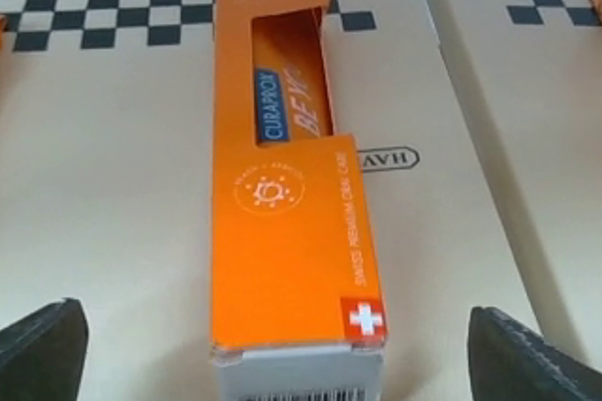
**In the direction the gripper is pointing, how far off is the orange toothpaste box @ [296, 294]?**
Something like 0.2 in.

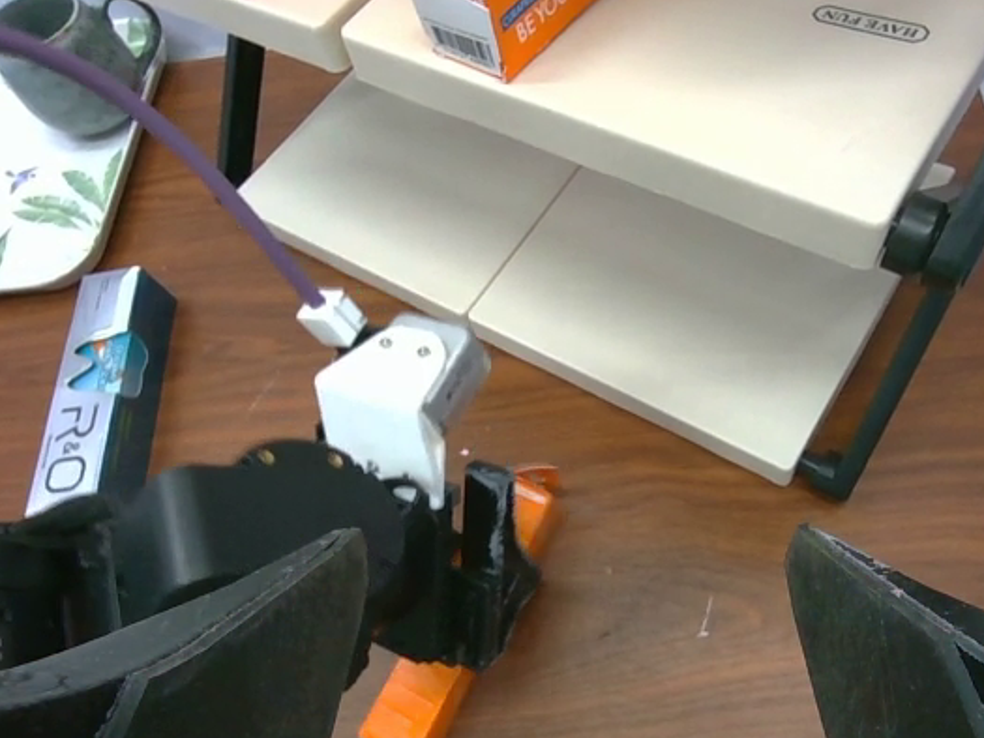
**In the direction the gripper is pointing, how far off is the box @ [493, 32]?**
Something like 7.4 in.

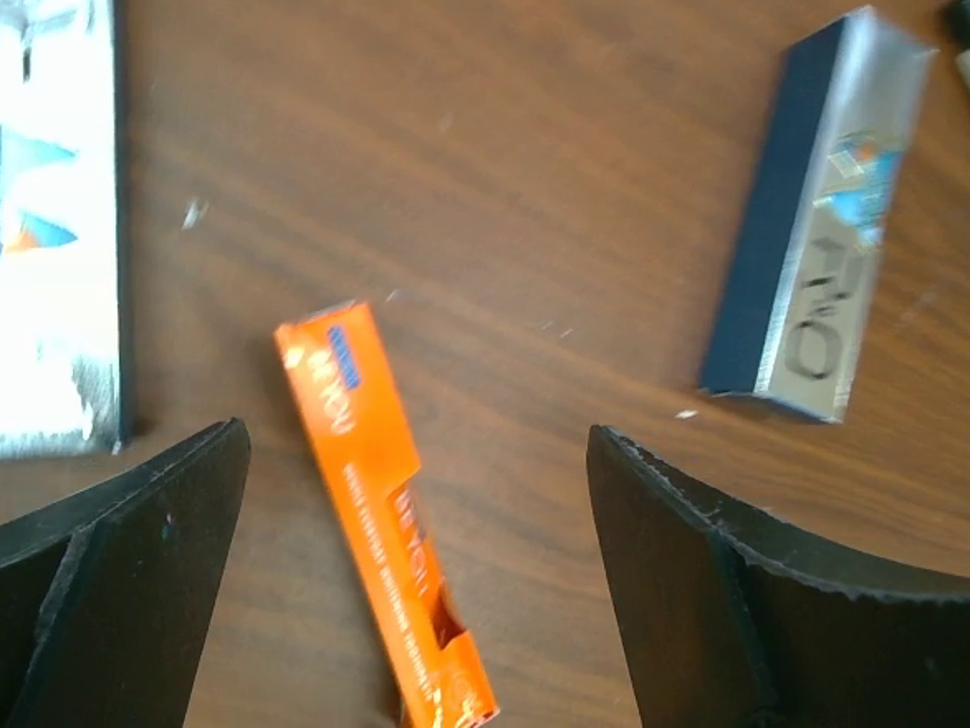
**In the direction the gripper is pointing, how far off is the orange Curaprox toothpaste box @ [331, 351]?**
Something like 2.4 in.

